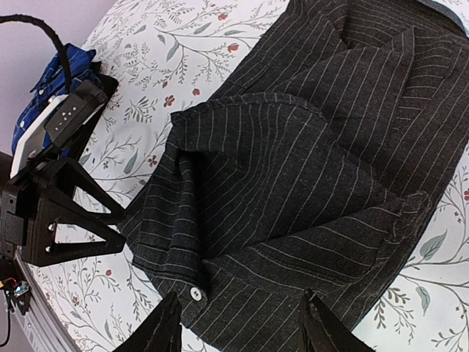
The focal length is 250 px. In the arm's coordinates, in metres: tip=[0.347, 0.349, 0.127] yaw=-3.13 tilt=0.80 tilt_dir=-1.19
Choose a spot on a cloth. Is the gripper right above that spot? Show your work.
Cloth: pixel (300, 181)
Where the gripper would land: (267, 285)
Error right in the image: about 0.023 m
Error up in the image: about 0.062 m
Image right, in the arm's axes = (cos(yaw), sin(yaw)) = (cos(-3.13), sin(-3.13)) = (-1.000, -0.012)
Image up, in the arm's axes = (-sin(yaw), cos(yaw)) = (0.012, -1.000)
Move = error right * image right + error up * image up = 0.023 * (-1.000, -0.012) + 0.062 * (0.012, -1.000) = (-0.022, -0.062) m
Target = tip + move = (0.347, 0.349) + (-0.022, -0.062) = (0.325, 0.287) m
Distance to move = sqrt((-0.022)^2 + (-0.062)^2) = 0.066 m
Lined up (within 0.02 m)? 0.066 >= 0.02, so no
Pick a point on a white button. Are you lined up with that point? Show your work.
White button: pixel (198, 298)
Where the gripper would land: (267, 285)
Error right in the image: about -0.062 m
Error up in the image: about -0.016 m
Image right, in the arm's axes = (cos(yaw), sin(yaw)) = (cos(-3.13), sin(-3.13)) = (-1.000, -0.012)
Image up, in the arm's axes = (-sin(yaw), cos(yaw)) = (0.012, -1.000)
Move = error right * image right + error up * image up = -0.062 * (-1.000, -0.012) + (-0.016) * (0.012, -1.000) = (0.062, 0.017) m
Target = tip + move = (0.347, 0.349) + (0.062, 0.017) = (0.409, 0.366) m
Distance to move = sqrt(0.062^2 + 0.017^2) = 0.064 m
Lined up (within 0.02 m)? 0.064 >= 0.02, so no
